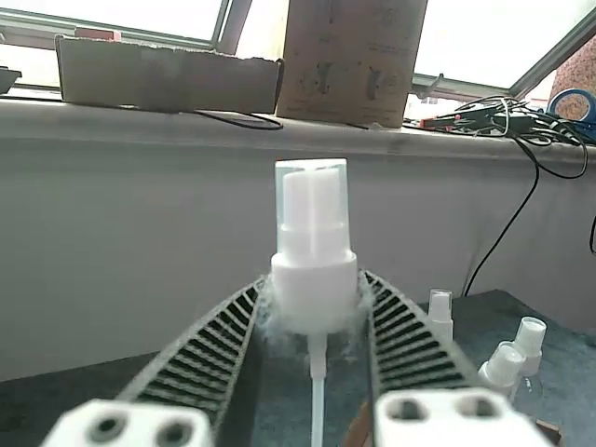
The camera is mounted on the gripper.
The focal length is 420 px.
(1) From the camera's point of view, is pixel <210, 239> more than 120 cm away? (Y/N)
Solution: N
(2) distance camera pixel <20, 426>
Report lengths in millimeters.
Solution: That's 407 mm.
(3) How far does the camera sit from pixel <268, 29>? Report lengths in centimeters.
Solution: The depth is 53 cm.
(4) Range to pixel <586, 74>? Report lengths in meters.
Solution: The depth is 0.82 m.
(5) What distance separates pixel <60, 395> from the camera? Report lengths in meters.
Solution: Roughly 0.45 m from the viewpoint.
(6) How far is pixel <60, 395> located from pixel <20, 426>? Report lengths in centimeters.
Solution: My estimate is 5 cm.
